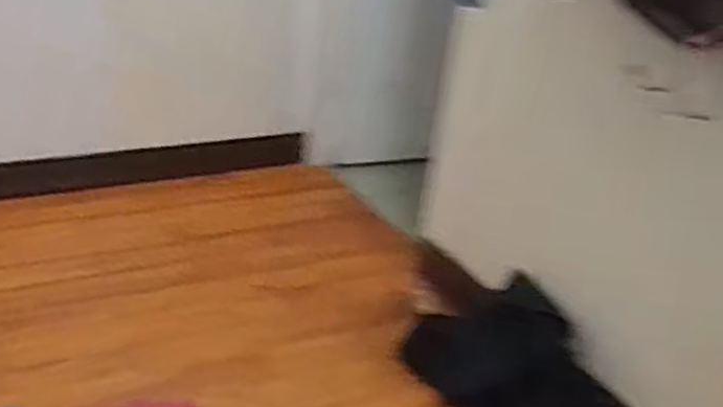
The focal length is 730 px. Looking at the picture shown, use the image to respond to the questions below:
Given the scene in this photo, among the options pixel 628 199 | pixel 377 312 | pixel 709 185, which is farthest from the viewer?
pixel 377 312

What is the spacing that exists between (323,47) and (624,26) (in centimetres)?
108.2

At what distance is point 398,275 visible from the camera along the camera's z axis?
1.596 meters

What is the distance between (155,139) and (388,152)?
68.8 centimetres

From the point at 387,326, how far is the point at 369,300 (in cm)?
9.1

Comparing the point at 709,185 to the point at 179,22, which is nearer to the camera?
the point at 709,185

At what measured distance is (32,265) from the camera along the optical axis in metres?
1.416

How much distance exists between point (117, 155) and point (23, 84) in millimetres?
280

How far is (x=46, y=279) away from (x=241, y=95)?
74.2 centimetres

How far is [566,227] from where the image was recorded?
123.3 cm

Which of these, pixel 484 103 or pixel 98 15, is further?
pixel 98 15

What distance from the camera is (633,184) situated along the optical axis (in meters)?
1.094

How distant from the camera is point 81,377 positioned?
120.3cm

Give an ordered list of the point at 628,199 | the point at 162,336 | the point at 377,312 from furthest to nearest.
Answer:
1. the point at 377,312
2. the point at 162,336
3. the point at 628,199

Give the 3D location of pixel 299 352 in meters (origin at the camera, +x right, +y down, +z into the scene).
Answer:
(-0.117, 0.280, 1.366)

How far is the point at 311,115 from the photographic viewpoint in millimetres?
2025

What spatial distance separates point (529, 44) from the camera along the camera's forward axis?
1242 millimetres

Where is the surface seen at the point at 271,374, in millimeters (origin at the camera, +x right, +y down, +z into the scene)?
(-164, 310, 1308)

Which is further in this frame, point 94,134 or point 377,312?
point 94,134

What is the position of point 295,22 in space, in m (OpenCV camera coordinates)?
(-0.173, -0.466, 1.912)

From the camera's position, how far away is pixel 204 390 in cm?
122.6

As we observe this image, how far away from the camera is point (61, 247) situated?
146.6 centimetres

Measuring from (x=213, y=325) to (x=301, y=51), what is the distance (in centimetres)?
86.1
